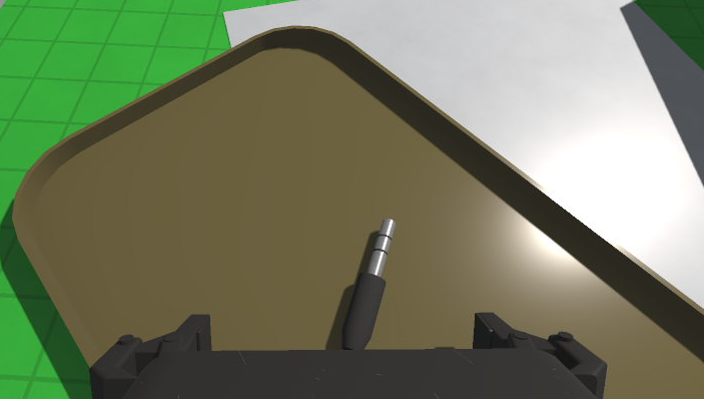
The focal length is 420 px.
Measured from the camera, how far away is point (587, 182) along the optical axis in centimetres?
22.9

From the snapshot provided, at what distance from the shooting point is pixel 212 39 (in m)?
0.267

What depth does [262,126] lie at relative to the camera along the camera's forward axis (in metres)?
0.229

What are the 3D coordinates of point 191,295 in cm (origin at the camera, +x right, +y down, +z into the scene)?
(-7.0, 4.2, 18.0)

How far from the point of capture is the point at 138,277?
0.597ft

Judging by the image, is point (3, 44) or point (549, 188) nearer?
point (549, 188)

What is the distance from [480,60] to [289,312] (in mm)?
196

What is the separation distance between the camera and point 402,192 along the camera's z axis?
0.214 m

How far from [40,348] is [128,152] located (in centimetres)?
9.9

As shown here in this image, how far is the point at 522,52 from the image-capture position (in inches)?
10.92

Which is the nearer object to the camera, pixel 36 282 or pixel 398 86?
pixel 36 282

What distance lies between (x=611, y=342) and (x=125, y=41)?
310mm

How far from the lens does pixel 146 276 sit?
18.3 cm

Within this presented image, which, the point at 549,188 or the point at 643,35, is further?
the point at 643,35

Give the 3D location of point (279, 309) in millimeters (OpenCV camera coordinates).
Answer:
(-31, 47, 180)

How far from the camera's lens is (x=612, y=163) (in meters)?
0.237

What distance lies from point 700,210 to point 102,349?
0.289m
